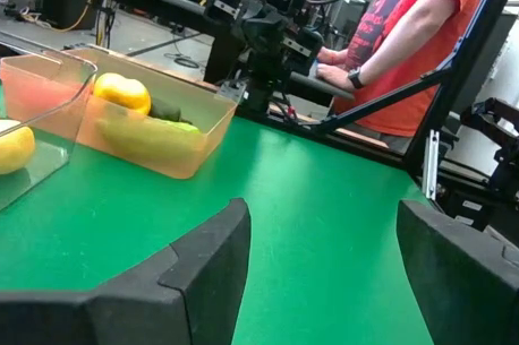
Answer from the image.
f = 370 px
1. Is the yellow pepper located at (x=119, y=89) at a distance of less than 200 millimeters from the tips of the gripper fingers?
Nope
